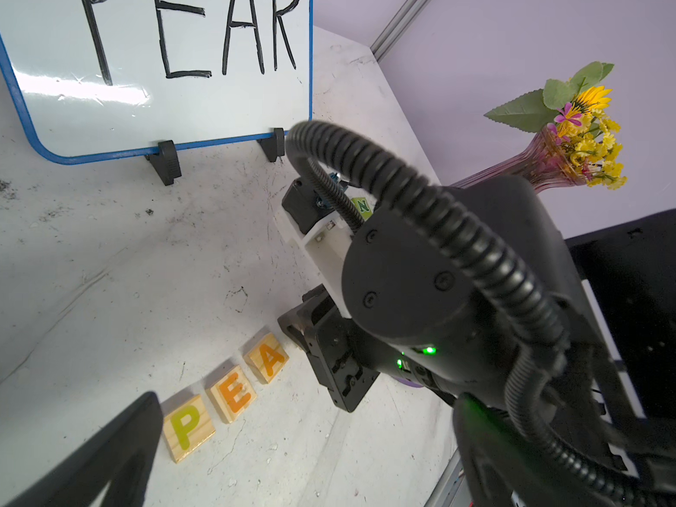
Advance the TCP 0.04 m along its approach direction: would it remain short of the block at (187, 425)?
yes
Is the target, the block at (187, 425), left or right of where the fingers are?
left
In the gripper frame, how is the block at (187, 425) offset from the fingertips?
0.089 m left, 0.113 m down, 0.068 m forward
